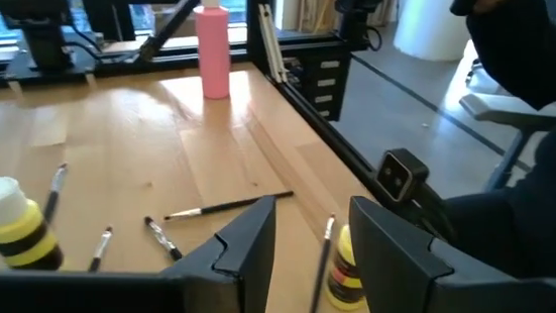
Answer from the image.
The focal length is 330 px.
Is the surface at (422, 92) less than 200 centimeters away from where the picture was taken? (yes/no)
No
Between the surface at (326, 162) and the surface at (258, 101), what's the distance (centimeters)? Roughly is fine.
Approximately 18 centimeters
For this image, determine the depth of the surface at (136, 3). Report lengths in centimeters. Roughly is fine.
Approximately 92 centimeters
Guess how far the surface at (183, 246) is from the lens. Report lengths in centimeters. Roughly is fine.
Approximately 31 centimeters
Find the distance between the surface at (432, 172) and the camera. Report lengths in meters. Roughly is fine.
Approximately 1.78 meters
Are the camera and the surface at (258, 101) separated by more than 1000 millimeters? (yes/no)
No
